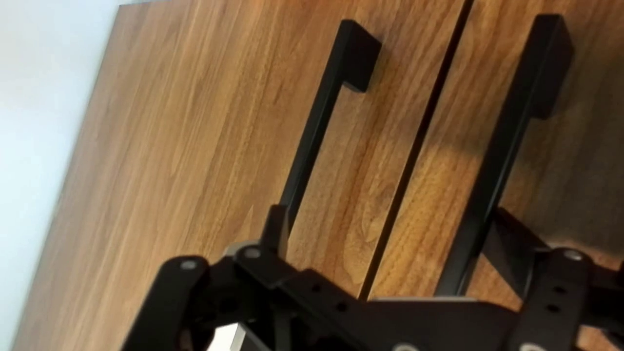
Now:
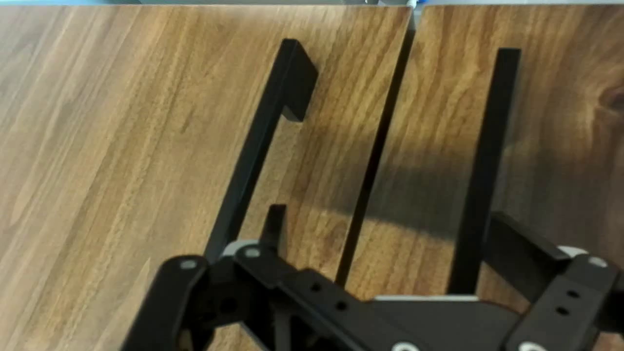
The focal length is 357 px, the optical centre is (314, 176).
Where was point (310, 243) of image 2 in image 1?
[364, 200]
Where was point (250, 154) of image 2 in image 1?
[311, 127]
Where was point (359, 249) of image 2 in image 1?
[403, 208]
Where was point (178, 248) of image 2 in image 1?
[271, 198]
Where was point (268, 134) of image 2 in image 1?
[327, 109]
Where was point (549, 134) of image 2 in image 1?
[605, 100]
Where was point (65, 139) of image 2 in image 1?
[199, 111]
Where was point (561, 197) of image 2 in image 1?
[606, 169]
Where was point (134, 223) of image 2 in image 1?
[243, 178]
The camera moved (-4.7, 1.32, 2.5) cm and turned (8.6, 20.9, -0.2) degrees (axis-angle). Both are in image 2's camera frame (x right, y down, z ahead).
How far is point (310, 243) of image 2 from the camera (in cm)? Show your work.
In image 1: (364, 200)
Lens distortion: small
Corrected for the turn = (364, 200) rotated by (-8.6, -20.9, 0.2) degrees = (231, 256)
Disparity in x = 231 − 310 = -79 px
Pixels from centre = 231 − 314 = -83 px
Depth = (focal length × move right − pixels from centre × move ahead) / disparity = (357 × (-4.7) − (-83) × 2.5) / (-79) = (-1677.9 − (-207.5)) / (-79) = -1470.4 / (-79) = 18.6 cm
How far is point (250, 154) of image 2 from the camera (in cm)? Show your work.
In image 1: (311, 127)
Lens distortion: small
Corrected for the turn = (311, 127) rotated by (-8.6, -20.9, 0.2) degrees = (175, 180)
Disparity in x = 175 − 250 = -75 px
Pixels from centre = 175 − 314 = -139 px
Depth = (focal length × move right − pixels from centre × move ahead) / disparity = (357 × (-4.7) − (-139) × 2.5) / (-75) = (-1677.9 − (-347.5)) / (-75) = -1330.4 / (-75) = 17.7 cm
